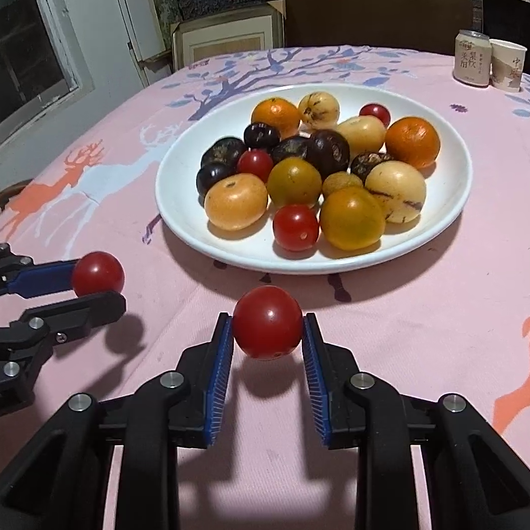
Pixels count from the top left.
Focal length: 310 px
The width of the tomato at [267, 318] is 3 cm.
From the camera's viewpoint, the closer of the white plate and the small tan round fruit at [395, 184] is the small tan round fruit.
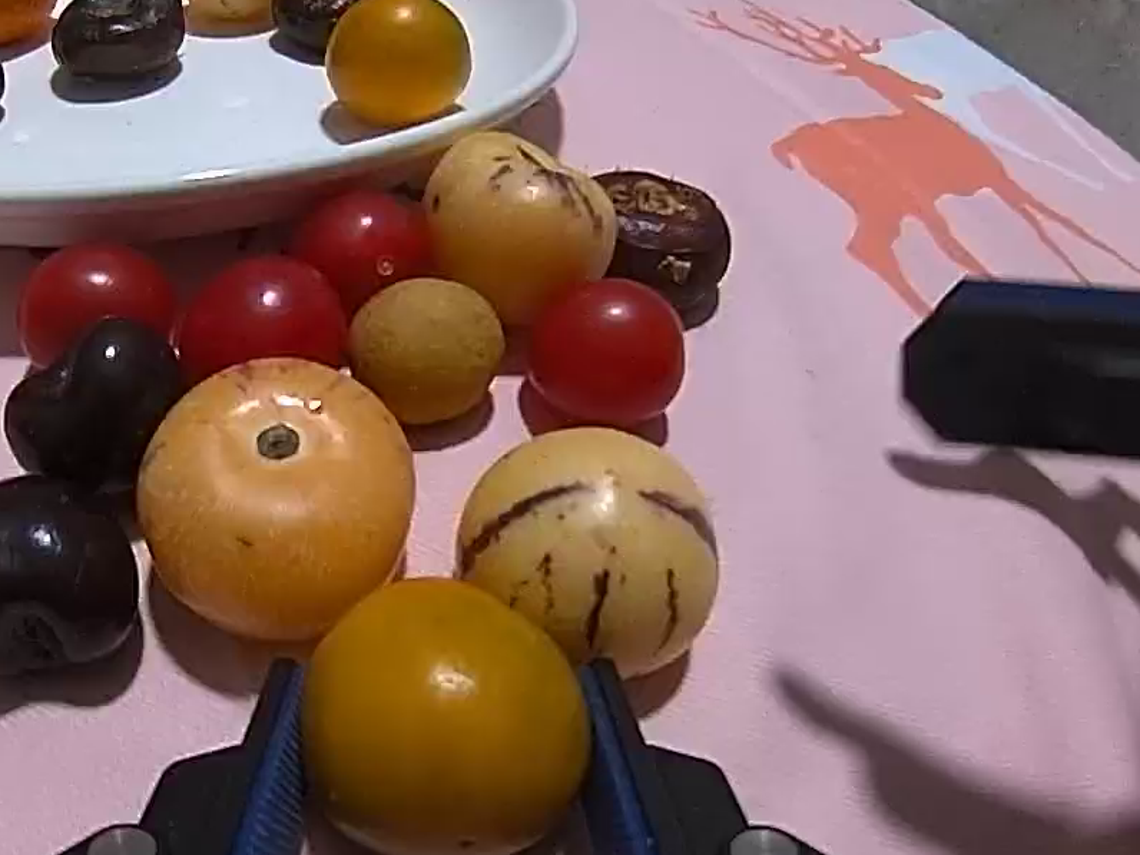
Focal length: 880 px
The width of the orange-yellow fruit at [440, 712] is 4 cm.
